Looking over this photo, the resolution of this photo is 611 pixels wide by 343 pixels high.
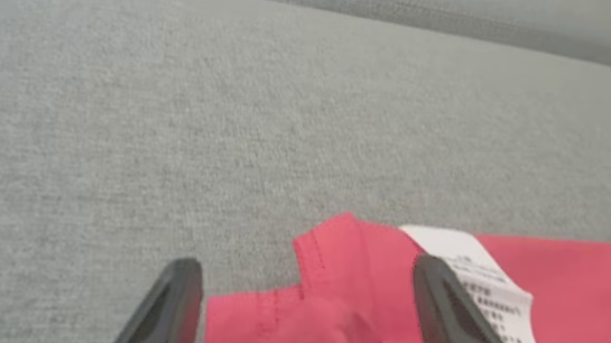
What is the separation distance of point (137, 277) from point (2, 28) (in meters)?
0.14

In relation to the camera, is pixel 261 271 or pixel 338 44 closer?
pixel 261 271

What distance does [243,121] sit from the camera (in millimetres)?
209

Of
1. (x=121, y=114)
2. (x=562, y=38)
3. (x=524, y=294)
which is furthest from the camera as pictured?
(x=562, y=38)

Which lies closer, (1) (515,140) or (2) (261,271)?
(2) (261,271)

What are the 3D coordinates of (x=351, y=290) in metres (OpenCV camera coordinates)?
(0.011, 0.030, 0.135)

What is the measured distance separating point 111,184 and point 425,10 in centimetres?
43.4

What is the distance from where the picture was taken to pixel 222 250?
0.16m

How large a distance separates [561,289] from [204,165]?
12.4 cm

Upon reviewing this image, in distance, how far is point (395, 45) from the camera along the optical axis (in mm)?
320

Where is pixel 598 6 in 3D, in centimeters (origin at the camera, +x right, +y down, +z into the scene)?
(33.5, -18.9, 64.6)

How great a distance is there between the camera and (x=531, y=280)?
0.571 feet

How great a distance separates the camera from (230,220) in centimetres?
16.6

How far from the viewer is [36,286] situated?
132 millimetres

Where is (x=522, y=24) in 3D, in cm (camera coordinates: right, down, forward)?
(21.9, -14.8, 56.9)

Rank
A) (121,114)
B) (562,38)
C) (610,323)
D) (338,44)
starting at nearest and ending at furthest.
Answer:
1. (610,323)
2. (121,114)
3. (338,44)
4. (562,38)

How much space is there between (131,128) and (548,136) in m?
0.19

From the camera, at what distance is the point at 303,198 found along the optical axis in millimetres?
182

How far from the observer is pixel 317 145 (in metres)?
0.21

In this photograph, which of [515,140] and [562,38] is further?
[562,38]

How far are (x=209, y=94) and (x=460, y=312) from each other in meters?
0.15

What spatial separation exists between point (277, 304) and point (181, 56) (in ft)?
0.46

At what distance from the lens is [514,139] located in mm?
255
